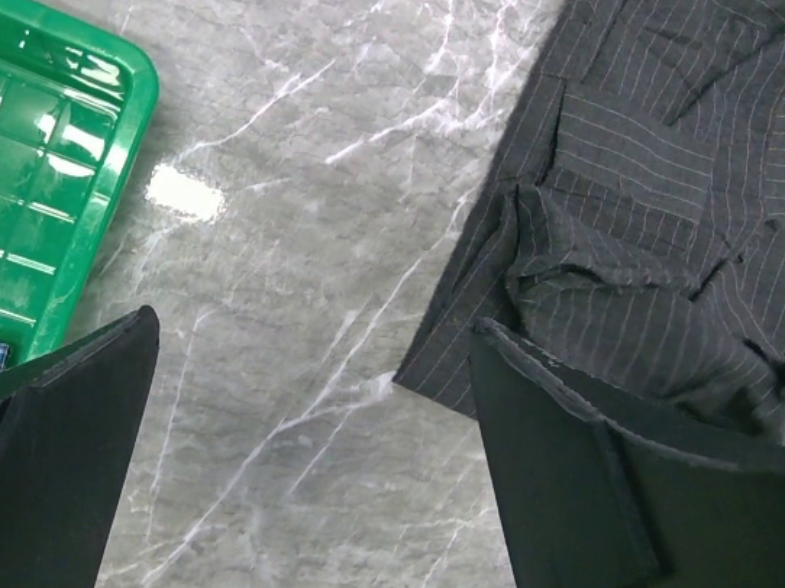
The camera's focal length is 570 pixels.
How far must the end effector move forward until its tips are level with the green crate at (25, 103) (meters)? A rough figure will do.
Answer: 0.15 m
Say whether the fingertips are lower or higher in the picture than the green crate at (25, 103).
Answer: lower
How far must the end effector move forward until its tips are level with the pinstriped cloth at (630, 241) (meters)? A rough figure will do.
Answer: 0.15 m
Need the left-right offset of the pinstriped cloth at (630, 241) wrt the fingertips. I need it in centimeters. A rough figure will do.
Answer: right: 18 cm
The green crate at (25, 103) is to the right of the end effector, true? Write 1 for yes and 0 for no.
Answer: 0
